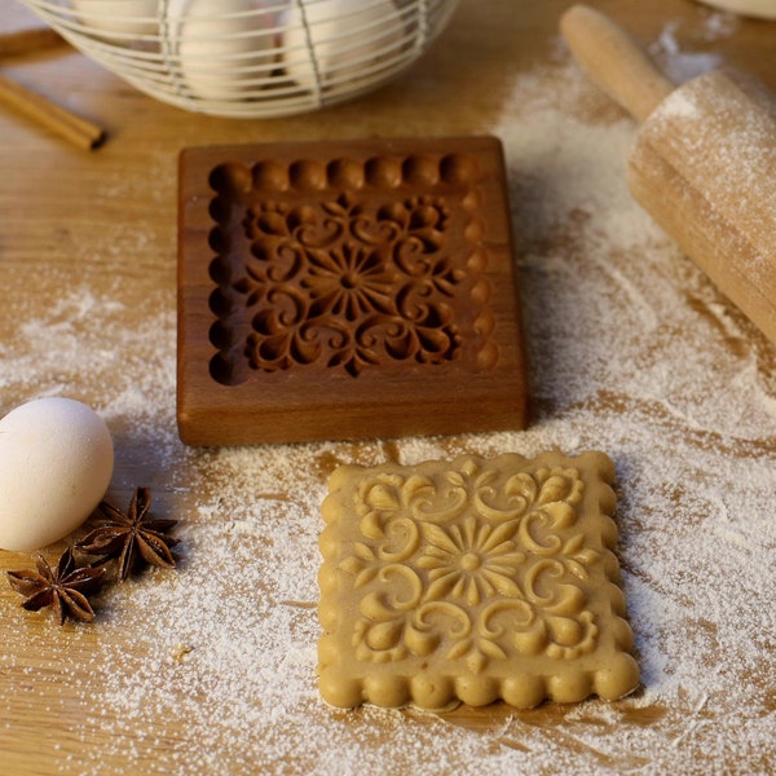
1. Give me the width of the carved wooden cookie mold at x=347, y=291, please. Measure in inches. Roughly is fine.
5 in
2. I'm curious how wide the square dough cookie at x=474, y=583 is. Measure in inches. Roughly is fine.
4 in
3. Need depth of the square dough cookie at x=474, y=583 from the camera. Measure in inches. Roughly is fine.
21 in
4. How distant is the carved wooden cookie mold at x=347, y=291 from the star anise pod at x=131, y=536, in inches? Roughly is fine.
5 in
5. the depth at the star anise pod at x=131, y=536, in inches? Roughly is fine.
22 in
